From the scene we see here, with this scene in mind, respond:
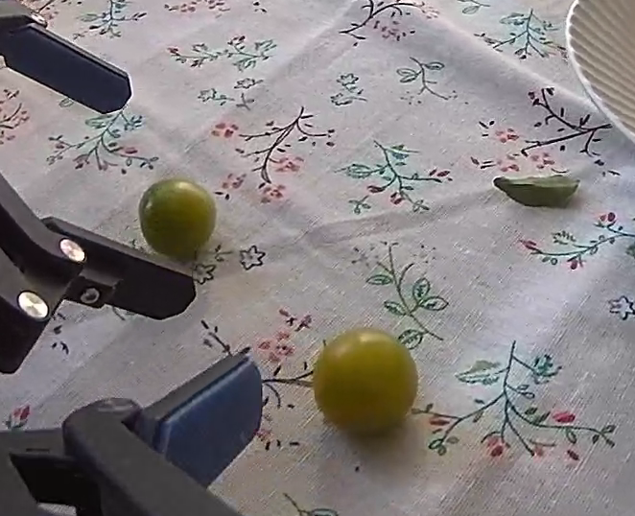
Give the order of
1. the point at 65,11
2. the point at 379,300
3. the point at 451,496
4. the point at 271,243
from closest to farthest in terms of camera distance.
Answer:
the point at 451,496 → the point at 379,300 → the point at 271,243 → the point at 65,11

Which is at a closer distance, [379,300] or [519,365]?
[519,365]

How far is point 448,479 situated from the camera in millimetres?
181

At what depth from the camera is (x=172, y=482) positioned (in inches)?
3.01

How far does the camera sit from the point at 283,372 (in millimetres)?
214

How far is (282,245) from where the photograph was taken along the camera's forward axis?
0.250m

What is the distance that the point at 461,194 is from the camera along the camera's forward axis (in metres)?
0.262

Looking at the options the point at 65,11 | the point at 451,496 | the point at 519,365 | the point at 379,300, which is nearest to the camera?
the point at 451,496

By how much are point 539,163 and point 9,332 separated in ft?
0.686

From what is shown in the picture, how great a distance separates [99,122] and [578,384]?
22.4cm

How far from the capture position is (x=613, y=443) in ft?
0.598

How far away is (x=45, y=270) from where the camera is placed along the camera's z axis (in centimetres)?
16.3

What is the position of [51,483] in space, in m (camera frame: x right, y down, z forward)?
(-0.036, 0.030, 0.086)

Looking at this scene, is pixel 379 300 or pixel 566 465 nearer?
pixel 566 465

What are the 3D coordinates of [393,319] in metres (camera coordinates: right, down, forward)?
(0.024, 0.020, 0.226)

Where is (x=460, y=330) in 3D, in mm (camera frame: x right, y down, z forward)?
(45, 23, 221)

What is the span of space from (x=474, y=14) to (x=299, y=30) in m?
0.091

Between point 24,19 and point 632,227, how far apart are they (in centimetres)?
23.2

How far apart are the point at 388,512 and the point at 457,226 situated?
4.38 inches

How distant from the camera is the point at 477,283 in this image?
23.3cm

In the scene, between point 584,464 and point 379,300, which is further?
point 379,300

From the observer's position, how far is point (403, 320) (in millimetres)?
226

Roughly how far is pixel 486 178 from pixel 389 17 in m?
0.117
